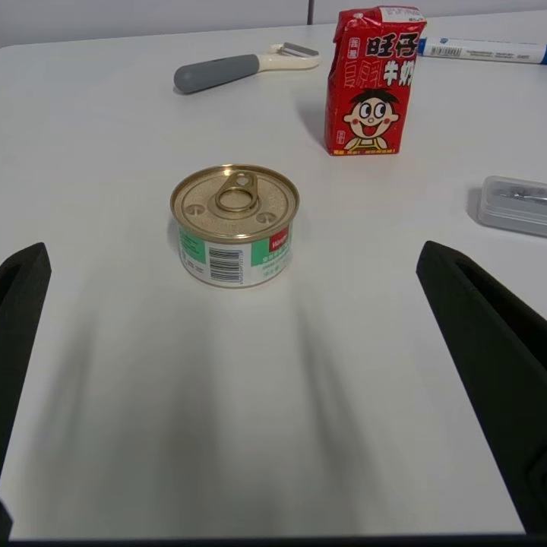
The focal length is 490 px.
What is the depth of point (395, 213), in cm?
30.1
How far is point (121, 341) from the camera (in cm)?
23.9
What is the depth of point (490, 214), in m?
0.28
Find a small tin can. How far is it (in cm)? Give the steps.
Location: (235, 225)
Edge pixels: (235, 165), (235, 288)
Apparent size = 288 − 165 = 123 px
Actual size ≈ 6.6 cm
Depth = focal length × actual size ÷ apparent size = 490 × 6.6 ÷ 123 = 26.3 cm
